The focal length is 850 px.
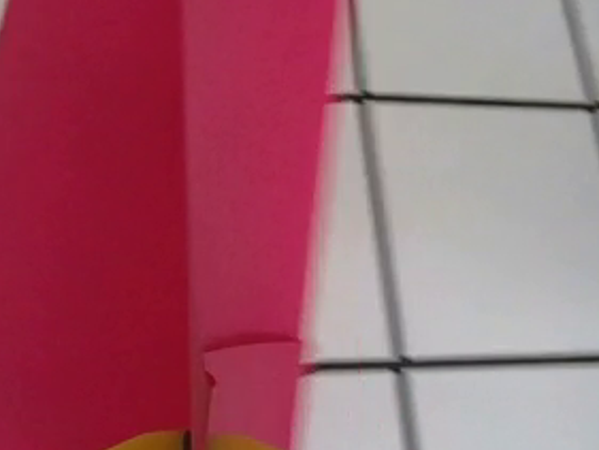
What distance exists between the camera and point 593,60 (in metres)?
0.363

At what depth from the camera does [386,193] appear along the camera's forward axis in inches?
12.36

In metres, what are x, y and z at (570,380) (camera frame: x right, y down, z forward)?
(0.093, 0.054, 0.312)

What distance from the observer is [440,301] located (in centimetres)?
30.6

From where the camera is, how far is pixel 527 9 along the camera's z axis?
0.362 meters

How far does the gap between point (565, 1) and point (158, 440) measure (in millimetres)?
331

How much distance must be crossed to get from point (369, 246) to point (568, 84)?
117 mm

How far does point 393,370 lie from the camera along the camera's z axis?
293mm

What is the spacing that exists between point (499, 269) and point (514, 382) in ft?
0.131

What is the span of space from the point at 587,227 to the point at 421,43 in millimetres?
94

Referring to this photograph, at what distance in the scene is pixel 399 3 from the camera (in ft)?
1.128

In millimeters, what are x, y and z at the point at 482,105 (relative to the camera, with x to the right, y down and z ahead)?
(71, -47, 339)

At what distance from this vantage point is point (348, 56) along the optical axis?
1.075ft

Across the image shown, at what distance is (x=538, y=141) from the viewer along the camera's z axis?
34.1 cm

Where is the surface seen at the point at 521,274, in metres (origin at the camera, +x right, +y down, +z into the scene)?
(0.079, 0.017, 0.320)

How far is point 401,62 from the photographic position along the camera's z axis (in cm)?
33.4

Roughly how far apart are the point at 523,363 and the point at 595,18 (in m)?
0.158
